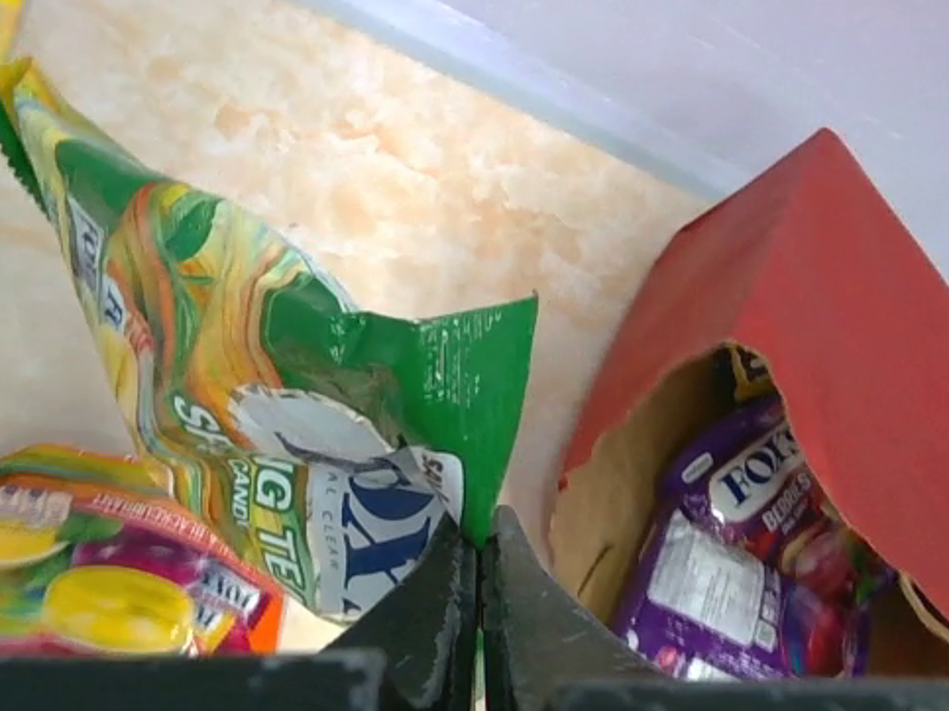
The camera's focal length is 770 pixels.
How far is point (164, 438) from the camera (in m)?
0.175
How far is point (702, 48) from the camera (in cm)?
47.4
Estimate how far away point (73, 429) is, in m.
0.315
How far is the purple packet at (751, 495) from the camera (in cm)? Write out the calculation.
Physical span ≈ 11.4 cm
Opposite edges: (709, 430), (815, 593)
Apparent span = √((815 − 709)² + (593 − 430)²) = 194 px
Depth = focal length × physical span ÷ apparent span = 770 × 11.4 ÷ 194 = 45.2 cm
